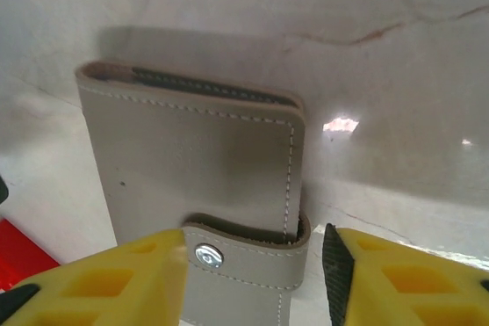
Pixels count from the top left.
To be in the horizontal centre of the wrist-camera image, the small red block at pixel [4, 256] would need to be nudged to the right.
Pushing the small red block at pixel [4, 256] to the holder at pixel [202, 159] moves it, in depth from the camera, closer
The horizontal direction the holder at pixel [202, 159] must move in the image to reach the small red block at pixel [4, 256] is left.
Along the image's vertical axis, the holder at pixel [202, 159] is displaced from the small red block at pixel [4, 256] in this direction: up.
